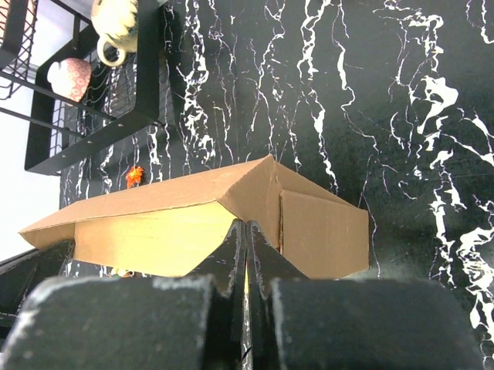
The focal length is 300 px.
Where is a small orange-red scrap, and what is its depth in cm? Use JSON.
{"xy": [134, 175], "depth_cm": 56.9}
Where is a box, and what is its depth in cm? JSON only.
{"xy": [158, 227], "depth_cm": 25.3}
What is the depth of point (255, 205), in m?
0.156
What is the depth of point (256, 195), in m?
0.157
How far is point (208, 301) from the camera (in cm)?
3.8
